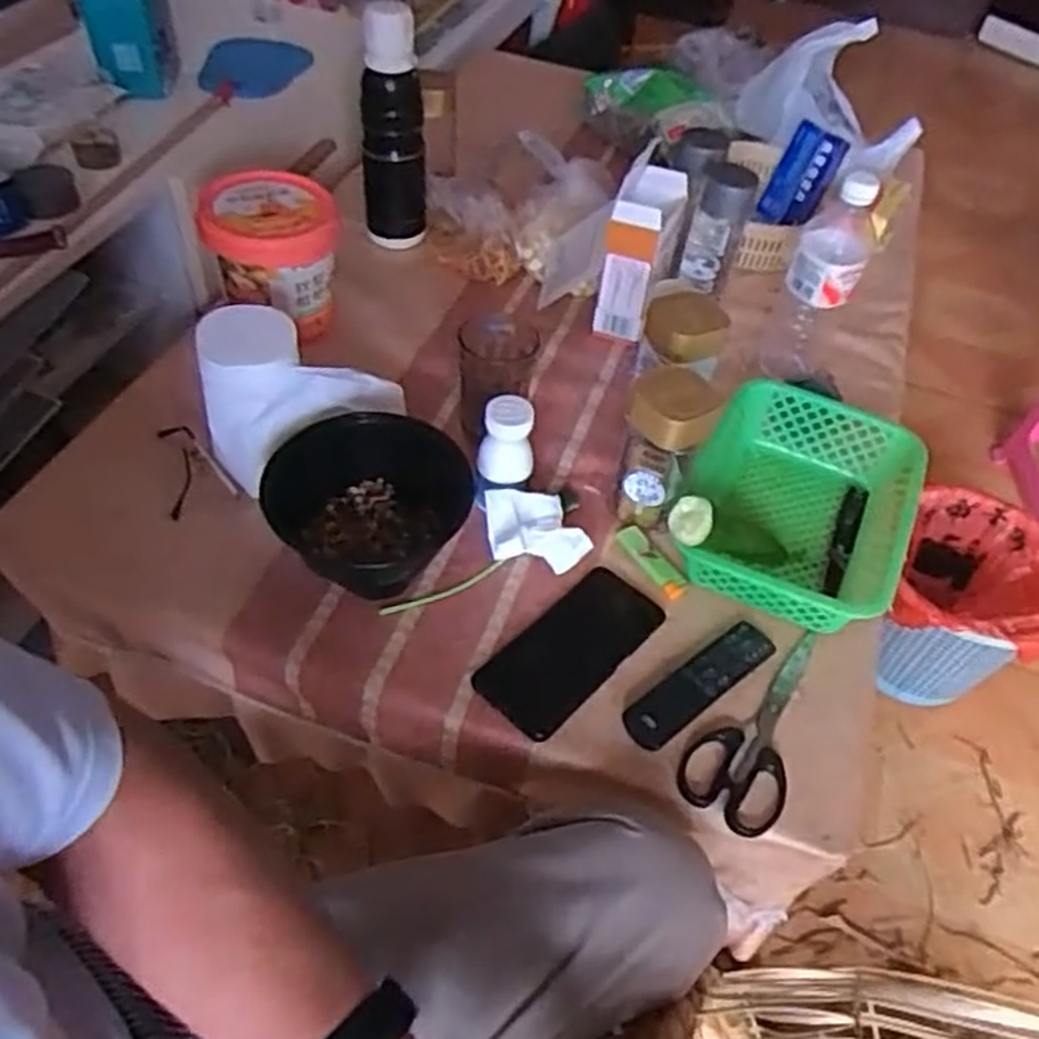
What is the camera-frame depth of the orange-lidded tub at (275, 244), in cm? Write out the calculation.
Opposite edges: (301, 175), (302, 341)
Physical size across the line of sight ~ 17.2 cm
Size in pixels = sqrt((302 - 301)**2 + (341 - 175)**2) = 166 px
Focal length ~ 880 px
Distance = focal length * physical size / size in pixels = 880 * 17.2 / 166 = 91.2 cm
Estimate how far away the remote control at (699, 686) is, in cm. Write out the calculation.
Opposite edges: (631, 738), (759, 631)
Physical size across the line of sight ~ 13.1 cm
Size in pixels = sqrt((759 - 631)**2 + (738 - 631)**2) = 167 px
Distance = focal length * physical size / size in pixels = 880 * 13.1 / 167 = 69.0 cm
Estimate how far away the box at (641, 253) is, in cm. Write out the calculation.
Opposite edges: (662, 167), (604, 336)
Physical size across the line of sight ~ 19.3 cm
Size in pixels = sqrt((662 - 604)**2 + (336 - 167)**2) = 179 px
Distance = focal length * physical size / size in pixels = 880 * 19.3 / 179 = 94.9 cm
